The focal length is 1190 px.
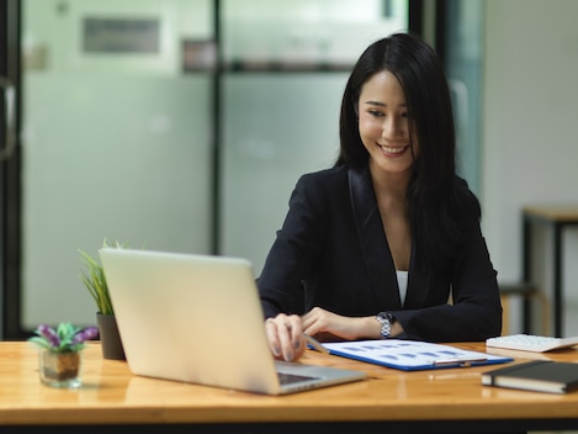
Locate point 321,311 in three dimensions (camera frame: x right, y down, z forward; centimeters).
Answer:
(7, 19, 244)

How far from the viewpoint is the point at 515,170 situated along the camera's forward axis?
5.47 m

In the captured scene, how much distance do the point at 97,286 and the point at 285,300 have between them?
0.55 metres

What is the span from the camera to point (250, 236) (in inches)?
254

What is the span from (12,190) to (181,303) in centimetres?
468

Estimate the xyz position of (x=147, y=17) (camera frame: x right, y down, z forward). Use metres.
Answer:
(-0.75, -1.05, 6.28)

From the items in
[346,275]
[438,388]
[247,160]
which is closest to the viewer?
[438,388]

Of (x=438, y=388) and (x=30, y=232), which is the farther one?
(x=30, y=232)

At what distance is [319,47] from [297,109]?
345mm

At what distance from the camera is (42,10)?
6.31m

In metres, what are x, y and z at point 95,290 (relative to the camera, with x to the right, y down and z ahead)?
(-0.36, 0.13, 2.18)

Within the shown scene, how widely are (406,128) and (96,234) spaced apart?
13.2 feet

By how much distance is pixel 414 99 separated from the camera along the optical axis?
262 cm

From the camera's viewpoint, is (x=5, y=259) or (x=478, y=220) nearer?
(x=478, y=220)

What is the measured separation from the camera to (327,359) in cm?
219

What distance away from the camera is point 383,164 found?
2.68 m

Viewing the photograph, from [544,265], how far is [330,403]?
387 centimetres

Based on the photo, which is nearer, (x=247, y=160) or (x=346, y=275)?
(x=346, y=275)

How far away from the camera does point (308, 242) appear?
270 cm

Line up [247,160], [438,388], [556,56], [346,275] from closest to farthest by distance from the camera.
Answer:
[438,388] → [346,275] → [556,56] → [247,160]

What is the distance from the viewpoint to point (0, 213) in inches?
240

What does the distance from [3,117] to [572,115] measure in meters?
2.74

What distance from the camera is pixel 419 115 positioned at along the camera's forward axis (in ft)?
8.60
